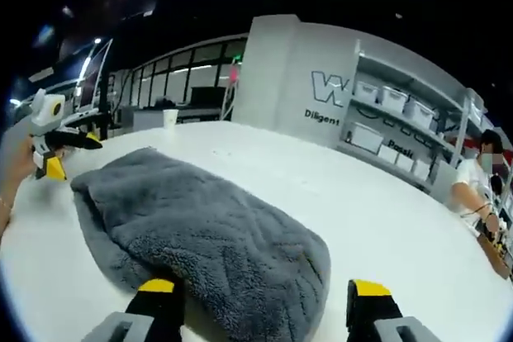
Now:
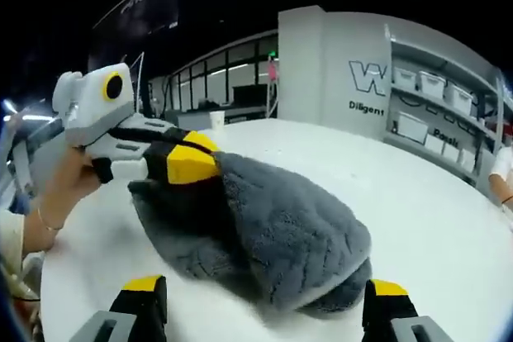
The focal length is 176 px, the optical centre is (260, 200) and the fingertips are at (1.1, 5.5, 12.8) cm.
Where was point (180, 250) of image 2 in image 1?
[113, 261]
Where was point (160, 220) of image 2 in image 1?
[97, 226]
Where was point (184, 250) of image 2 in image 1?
[117, 261]
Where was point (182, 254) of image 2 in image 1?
[116, 265]
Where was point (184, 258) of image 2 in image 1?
[118, 270]
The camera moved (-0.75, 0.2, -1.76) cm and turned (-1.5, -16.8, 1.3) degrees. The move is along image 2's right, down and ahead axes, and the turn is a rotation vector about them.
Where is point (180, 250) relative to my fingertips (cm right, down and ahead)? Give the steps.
Same point in image 1: (113, 261)
Lens distortion: too large to triangulate
Depth ≈ 15.7 cm
Right of the camera ≈ -7.9 cm
Down from the camera ≈ 5.0 cm
Offset = (right, down, depth) - fingertips = (-7.9, 5.0, 15.7) - (1.1, 5.5, 12.8) = (-9.0, -0.5, 2.9) cm
Would closing now pinch that exact spot? no
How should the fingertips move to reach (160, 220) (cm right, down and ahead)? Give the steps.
Same point in image 1: (97, 226)
Lens distortion: too large to triangulate
Depth ≈ 18.2 cm
Right of the camera ≈ -11.7 cm
Down from the camera ≈ 2.4 cm
Offset = (right, down, depth) - fingertips = (-11.7, 2.4, 18.2) - (1.1, 5.5, 12.8) = (-12.8, -3.1, 5.4) cm
Would closing now pinch that exact spot? no
